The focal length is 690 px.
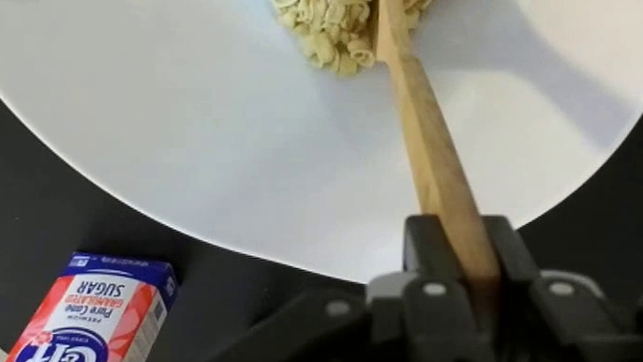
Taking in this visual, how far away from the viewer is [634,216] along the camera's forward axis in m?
0.49

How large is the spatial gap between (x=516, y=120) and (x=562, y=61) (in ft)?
0.10

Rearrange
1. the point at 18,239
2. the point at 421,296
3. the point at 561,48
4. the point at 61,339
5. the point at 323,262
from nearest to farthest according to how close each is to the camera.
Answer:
the point at 421,296
the point at 561,48
the point at 323,262
the point at 61,339
the point at 18,239

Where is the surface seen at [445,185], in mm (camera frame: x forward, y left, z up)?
(173, -31, -1)

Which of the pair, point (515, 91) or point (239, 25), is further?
point (239, 25)

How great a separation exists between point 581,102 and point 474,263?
0.502 ft

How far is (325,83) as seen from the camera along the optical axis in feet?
1.22

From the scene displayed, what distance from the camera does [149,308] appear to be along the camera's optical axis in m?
0.59

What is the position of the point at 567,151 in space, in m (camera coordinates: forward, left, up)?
(0.276, -0.099, 0.012)

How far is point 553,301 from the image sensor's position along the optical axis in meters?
0.12

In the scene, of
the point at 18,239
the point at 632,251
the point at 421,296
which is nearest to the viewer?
the point at 421,296

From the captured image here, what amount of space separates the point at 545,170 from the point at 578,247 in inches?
10.31

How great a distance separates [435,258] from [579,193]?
1.234 ft

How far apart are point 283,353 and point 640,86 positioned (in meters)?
0.19

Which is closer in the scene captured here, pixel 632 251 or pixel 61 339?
pixel 632 251

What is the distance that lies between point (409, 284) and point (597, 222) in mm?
411

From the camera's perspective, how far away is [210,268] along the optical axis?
628 millimetres

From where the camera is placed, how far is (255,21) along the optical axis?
372 mm

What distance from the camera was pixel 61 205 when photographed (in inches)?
24.13

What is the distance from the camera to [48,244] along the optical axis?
25.79 inches

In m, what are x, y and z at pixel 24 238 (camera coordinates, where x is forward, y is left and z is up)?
(0.656, 0.280, -0.055)

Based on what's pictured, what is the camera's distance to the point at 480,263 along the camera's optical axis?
14.6 cm
